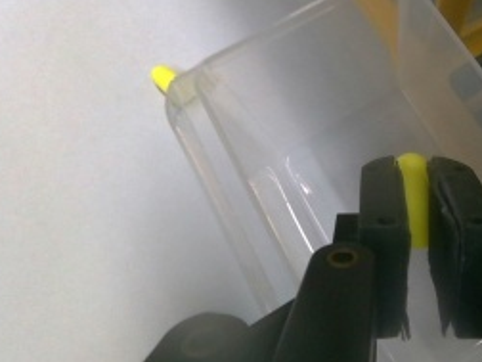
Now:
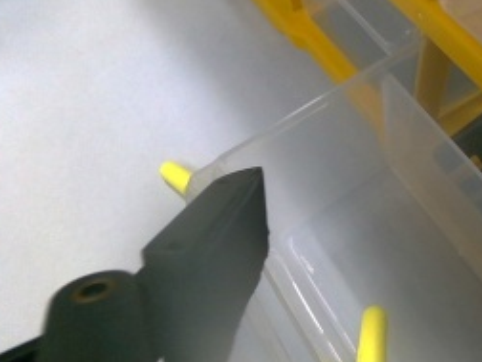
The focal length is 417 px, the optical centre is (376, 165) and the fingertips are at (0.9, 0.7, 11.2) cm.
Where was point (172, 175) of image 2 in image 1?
[163, 81]
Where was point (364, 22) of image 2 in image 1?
out of view
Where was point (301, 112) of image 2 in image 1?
[302, 13]
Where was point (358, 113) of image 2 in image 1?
[369, 23]
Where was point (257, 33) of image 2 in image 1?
out of view
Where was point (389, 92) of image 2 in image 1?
out of view
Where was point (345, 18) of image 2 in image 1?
out of view
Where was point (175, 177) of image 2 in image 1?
[165, 82]
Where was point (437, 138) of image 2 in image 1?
[457, 58]
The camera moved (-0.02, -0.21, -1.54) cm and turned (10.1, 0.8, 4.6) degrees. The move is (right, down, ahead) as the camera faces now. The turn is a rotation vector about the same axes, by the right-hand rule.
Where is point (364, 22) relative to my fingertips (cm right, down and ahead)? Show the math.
Match in image 1: out of view, so can't triangulate
Depth ≈ 16.3 cm
Right of the camera = (x − centre x) × depth ÷ focal length = (364 − 376) × 16.3 ÷ 417 = -0.5 cm
Down from the camera = (y − centre y) × depth ÷ focal length = (22 − 165) × 16.3 ÷ 417 = -5.6 cm
Offset = (right, down, depth) − fingertips = (-0.5, -5.6, 16.3) − (0.9, 0.7, 11.2) = (-1.4, -6.3, 5.1) cm
Between the fingers? no
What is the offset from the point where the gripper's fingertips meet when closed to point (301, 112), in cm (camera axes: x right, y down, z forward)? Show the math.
Match in image 1: (302, 13)
Lens distortion: small
Without the rotation = (302, 13) rotated by (-10.1, -0.8, -4.6) degrees = (291, 98)
Shift in y = 98 − 112 = -14 px
Pixels from centre = 98 − 165 = -67 px
Depth = (focal length × move down − pixels from centre × move ahead) ÷ shift = (417 × (-0.21) − (-67) × (-1.54)) ÷ (-14) = (-87.57 − 103.18) ÷ (-14) = -190.75 ÷ (-14) = 13.6 cm
Right of the camera = (x − centre x) × depth ÷ focal length = (301 − 376) × 13.6 ÷ 417 = -2.4 cm
Down from the camera = (y − centre y) × depth ÷ focal length = (112 − 165) × 13.6 ÷ 417 = -1.7 cm
Offset = (right, down, depth) − fingertips = (-2.4, -1.7, 13.6) − (0.9, 0.7, 11.2) = (-3.3, -2.4, 2.4) cm
Between the fingers? no
